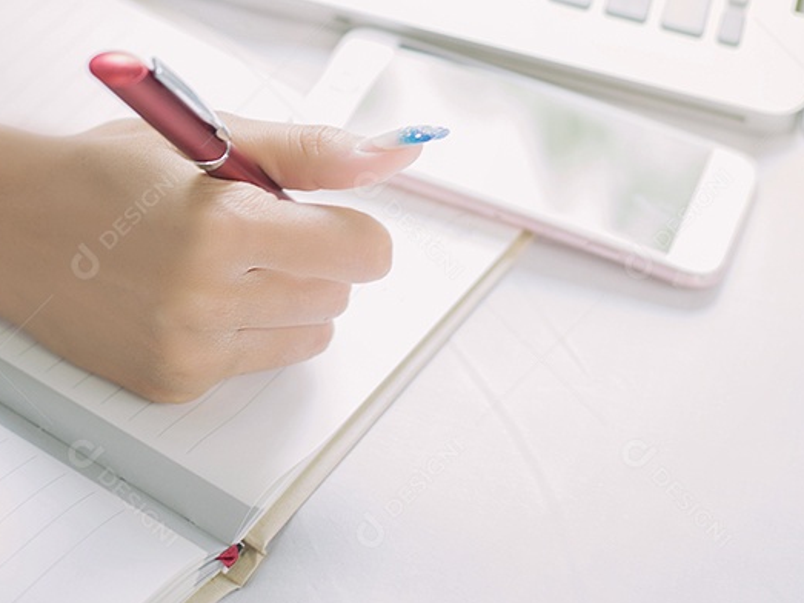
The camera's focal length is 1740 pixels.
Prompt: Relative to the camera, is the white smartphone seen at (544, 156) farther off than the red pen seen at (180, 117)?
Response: Yes

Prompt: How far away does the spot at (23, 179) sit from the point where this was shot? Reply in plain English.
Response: Around 0.540 m.

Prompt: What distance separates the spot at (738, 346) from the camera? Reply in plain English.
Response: Roughly 0.546 m.

